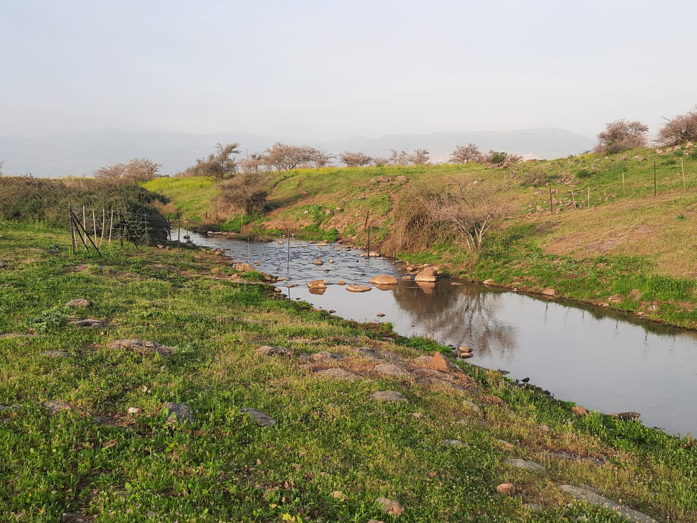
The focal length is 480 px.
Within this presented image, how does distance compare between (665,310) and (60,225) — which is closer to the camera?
(665,310)

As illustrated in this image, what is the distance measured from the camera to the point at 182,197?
2742 inches

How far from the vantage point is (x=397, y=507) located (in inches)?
237

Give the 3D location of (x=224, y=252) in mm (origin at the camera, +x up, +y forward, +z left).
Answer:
(694, 39733, 9752)

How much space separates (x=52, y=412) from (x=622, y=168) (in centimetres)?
4383

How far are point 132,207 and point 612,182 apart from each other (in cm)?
3767

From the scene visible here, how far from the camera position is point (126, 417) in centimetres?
815

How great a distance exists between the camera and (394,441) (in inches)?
315

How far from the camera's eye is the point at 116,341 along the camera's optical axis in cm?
1169

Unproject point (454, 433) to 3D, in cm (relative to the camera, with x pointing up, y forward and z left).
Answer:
(-320, 867, -199)

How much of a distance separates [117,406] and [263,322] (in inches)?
293

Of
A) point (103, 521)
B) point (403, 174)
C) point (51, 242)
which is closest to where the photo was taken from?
point (103, 521)

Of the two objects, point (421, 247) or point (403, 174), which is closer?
point (421, 247)

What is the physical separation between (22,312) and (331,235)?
35.0 m

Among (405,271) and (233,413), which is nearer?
(233,413)

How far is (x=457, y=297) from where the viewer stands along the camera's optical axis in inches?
979

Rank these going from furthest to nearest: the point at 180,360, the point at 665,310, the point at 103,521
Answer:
the point at 665,310, the point at 180,360, the point at 103,521

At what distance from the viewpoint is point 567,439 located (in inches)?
355

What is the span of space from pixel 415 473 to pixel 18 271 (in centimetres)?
1818

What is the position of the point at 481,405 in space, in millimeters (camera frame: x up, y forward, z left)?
(-3256, 10453, -3021)

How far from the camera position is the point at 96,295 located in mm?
16521

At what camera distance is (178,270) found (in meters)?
25.3

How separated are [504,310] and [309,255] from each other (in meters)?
20.4
